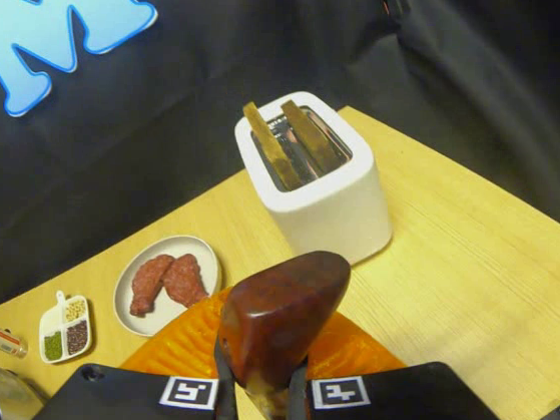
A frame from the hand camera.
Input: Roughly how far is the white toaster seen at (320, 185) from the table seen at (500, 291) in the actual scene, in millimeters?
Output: 251mm
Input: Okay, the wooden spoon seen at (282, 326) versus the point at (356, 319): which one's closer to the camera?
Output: the wooden spoon seen at (282, 326)
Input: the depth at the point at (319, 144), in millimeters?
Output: 296mm
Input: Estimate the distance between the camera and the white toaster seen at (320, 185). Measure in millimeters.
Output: 301mm
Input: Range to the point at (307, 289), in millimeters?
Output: 79mm
